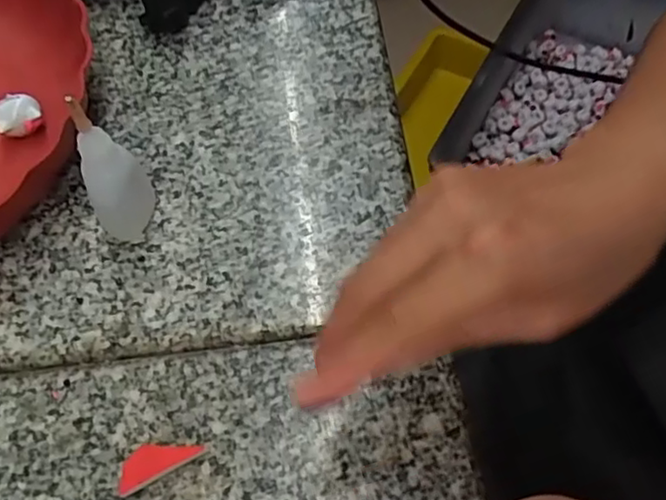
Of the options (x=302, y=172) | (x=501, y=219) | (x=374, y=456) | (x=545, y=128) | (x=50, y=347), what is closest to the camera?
(x=501, y=219)

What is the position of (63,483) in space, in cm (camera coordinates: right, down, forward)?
(-11.6, 10.1, 26.9)

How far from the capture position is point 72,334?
1.019 feet

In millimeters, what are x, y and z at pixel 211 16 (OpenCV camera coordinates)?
(-80, -151, 426)

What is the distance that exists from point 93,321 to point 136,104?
144 millimetres

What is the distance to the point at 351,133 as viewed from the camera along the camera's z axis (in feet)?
1.215

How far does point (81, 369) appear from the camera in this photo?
0.972 feet

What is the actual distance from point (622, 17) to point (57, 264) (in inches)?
48.16

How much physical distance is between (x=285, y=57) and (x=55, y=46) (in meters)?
0.140

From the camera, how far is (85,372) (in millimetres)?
295

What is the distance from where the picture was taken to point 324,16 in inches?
16.58

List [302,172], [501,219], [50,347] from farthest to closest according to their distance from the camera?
[302,172] > [50,347] > [501,219]

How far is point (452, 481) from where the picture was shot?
0.871 feet

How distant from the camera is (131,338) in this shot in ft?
1.014

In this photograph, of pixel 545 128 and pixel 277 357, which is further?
pixel 545 128

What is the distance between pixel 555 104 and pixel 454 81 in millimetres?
342

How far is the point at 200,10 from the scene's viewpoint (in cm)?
42.5

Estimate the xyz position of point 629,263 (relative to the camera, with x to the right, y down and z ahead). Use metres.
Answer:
(0.095, 0.005, 0.213)

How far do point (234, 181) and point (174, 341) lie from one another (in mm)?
98

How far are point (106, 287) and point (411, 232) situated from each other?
7.06 inches

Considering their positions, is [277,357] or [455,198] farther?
[277,357]

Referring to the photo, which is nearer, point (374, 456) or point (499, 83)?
point (374, 456)

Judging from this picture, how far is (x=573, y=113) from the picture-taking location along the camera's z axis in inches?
45.26
